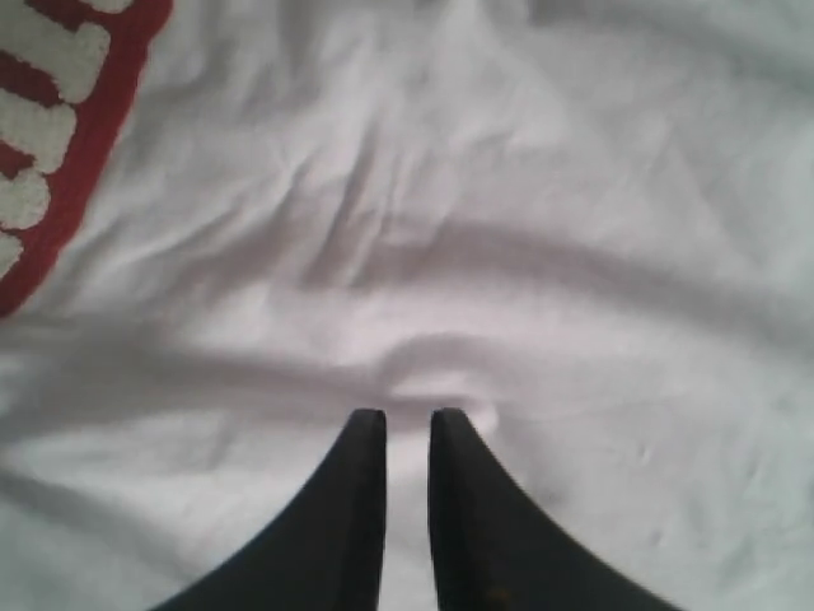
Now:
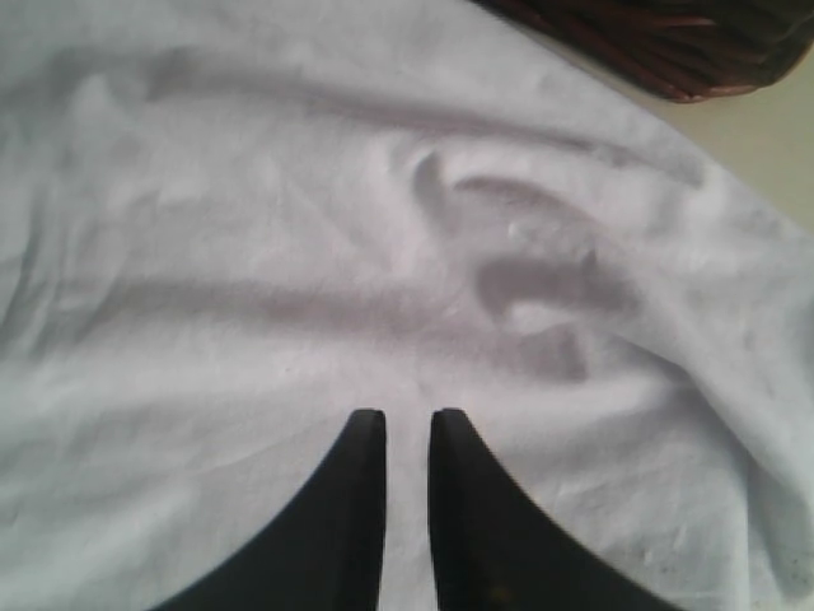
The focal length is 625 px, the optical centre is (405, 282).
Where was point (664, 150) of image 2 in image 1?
out of view
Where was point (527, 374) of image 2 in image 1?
[710, 323]
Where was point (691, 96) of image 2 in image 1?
out of view
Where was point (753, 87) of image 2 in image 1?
out of view
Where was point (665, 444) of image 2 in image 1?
out of view
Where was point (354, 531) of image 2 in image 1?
on the gripper
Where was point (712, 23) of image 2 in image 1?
out of view
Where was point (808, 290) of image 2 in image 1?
out of view
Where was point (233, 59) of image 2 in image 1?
out of view
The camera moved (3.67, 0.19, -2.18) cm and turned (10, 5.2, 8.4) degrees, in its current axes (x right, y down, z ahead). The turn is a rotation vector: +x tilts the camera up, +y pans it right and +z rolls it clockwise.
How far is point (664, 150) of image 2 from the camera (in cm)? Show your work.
Same point in image 1: out of view, so can't triangulate
Depth ≈ 22.7 cm
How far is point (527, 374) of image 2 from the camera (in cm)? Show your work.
Same point in image 1: (710, 323)
Lens distortion: small
With the camera's turn undone = (710, 323) rotated by (-10, -5.2, -8.4) degrees = (659, 390)
Parallax in x = 659 - 527 = 132 px
Pixels from centre = 659 - 405 = 254 px
Depth = (focal length × move right - pixels from centre × move ahead) / parallax = (625 × 3.67 - 254 × (-2.18)) / 132 = (2293.75 - (-553.72)) / 132 = 2847.47 / 132 = 21.6 cm
